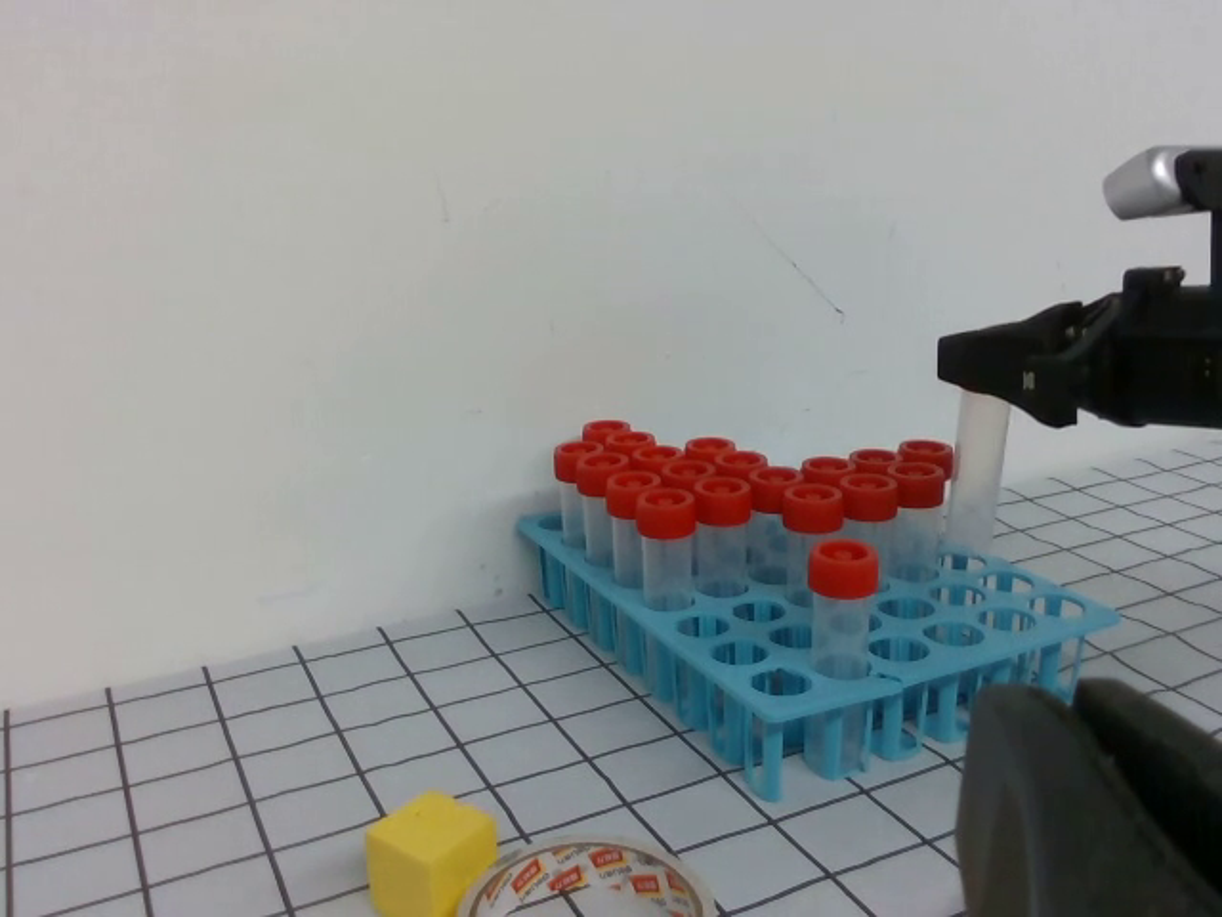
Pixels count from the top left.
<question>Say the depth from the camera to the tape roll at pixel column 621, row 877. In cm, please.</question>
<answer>About 44.7 cm.</answer>
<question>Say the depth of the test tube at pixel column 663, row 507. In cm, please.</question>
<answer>About 55.5 cm.</answer>
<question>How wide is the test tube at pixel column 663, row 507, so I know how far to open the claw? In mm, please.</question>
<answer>About 24 mm.</answer>
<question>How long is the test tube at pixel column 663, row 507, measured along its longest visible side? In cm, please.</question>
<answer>About 6.3 cm.</answer>
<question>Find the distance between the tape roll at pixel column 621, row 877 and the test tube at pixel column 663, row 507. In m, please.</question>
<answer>About 0.177 m.</answer>
